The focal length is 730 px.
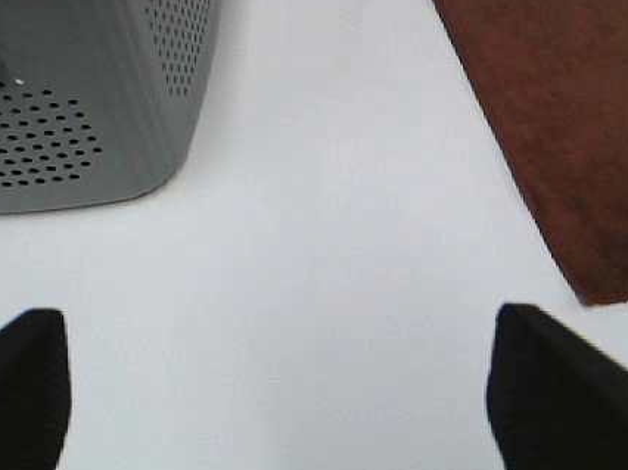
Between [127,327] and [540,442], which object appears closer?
[540,442]

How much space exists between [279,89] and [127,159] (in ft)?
0.446

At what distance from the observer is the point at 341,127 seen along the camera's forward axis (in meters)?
0.487

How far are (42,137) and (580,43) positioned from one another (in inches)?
14.36

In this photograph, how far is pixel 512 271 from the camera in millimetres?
414

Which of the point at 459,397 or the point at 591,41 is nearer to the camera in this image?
the point at 459,397

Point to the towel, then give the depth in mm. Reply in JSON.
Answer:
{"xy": [588, 50], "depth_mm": 505}

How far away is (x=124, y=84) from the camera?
382 millimetres

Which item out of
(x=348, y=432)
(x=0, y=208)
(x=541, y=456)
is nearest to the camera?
(x=541, y=456)

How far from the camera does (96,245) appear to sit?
447mm

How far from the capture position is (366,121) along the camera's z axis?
0.488 m

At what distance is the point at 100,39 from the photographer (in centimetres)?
35.3

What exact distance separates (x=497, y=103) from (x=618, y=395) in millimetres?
416

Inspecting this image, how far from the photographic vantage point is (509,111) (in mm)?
481

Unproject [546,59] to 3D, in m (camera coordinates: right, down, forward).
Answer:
(0.160, -0.121, 0.504)

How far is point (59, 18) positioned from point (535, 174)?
0.287 m

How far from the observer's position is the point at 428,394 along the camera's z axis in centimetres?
37.8

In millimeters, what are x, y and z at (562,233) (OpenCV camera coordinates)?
(140, -2, 424)
